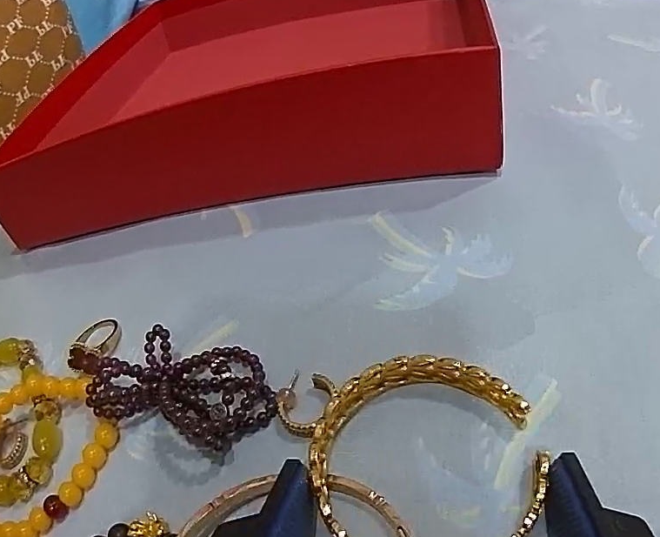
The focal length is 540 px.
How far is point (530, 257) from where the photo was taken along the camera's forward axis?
0.16 metres

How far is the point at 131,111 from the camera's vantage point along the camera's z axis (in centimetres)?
33.7

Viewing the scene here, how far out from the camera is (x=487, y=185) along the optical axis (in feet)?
0.63

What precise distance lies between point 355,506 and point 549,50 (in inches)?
10.18

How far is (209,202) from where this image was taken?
0.22 m

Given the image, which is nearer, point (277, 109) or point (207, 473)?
point (207, 473)

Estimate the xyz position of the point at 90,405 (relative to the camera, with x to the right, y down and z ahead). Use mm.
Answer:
(-76, 39, 153)

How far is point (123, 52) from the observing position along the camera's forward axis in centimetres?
34.7

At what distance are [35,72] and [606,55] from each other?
446 mm

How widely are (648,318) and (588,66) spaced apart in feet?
0.56

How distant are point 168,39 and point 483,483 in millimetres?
414

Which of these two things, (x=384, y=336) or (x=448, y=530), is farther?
(x=384, y=336)

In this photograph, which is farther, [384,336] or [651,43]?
[651,43]

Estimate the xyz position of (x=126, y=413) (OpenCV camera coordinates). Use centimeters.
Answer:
(-6.4, 4.2, 15.5)

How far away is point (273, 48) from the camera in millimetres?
350

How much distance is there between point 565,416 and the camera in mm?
122

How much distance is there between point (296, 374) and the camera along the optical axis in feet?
0.50
